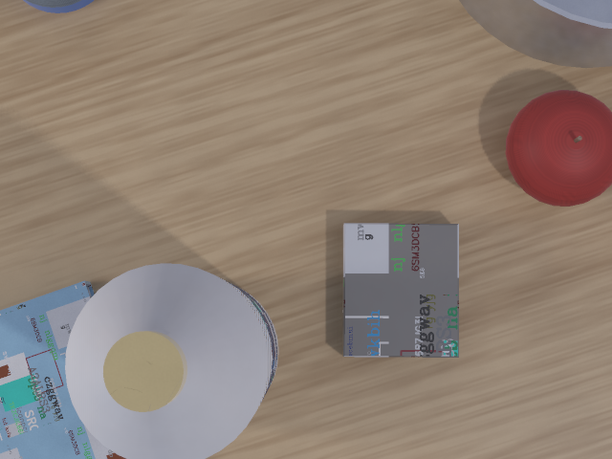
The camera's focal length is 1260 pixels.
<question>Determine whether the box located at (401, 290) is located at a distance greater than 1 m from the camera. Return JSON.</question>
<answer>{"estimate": false}</answer>
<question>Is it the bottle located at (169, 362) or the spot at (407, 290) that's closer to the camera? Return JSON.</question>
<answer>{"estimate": "bottle located at (169, 362)"}</answer>
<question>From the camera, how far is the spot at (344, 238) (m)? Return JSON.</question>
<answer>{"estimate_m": 0.760}</answer>
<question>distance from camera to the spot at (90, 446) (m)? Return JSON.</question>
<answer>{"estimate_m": 0.755}</answer>
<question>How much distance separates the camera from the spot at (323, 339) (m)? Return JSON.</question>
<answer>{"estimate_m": 0.781}</answer>
